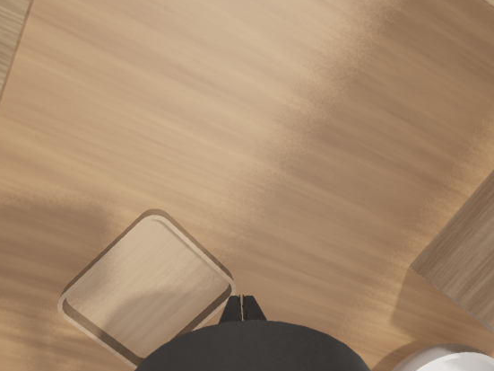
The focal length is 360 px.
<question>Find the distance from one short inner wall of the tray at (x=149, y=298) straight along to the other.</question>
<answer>About 0.07 meters</answer>
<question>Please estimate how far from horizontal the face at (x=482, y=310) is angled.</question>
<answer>About 90 deg</answer>
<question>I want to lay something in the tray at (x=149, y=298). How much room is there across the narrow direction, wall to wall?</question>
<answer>About 0.06 meters</answer>
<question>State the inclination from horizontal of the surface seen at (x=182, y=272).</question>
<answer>About 0 deg</answer>
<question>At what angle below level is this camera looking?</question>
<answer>About 70 deg</answer>
